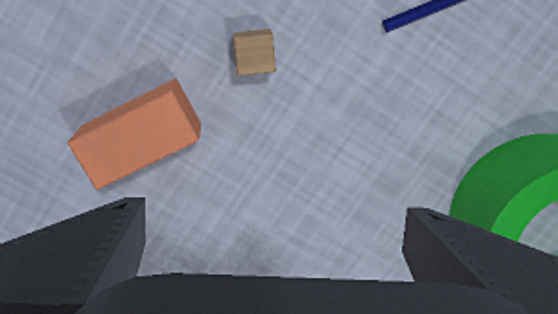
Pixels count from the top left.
**Question:** Find the distance between the surface at x=234, y=246 and the camera. In mm, please. Answer in a sentence.
**Answer:** From the lens, the surface at x=234, y=246 is about 361 millimetres away.

**Question:** Tell me the distance from the camera to the surface at x=340, y=226. In mm, please. Tell me briefly.
**Answer:** The depth of the surface at x=340, y=226 is 363 millimetres.

**Question:** how far the surface at x=311, y=207 from the surface at x=340, y=226
In mm, please. Answer in a sentence.
**Answer:** From the surface at x=311, y=207 to the surface at x=340, y=226 it is 24 millimetres.

**Question:** Does the surface at x=261, y=130 fall at a range of less than 710 millimetres from the camera? True or false?
**Answer:** True.

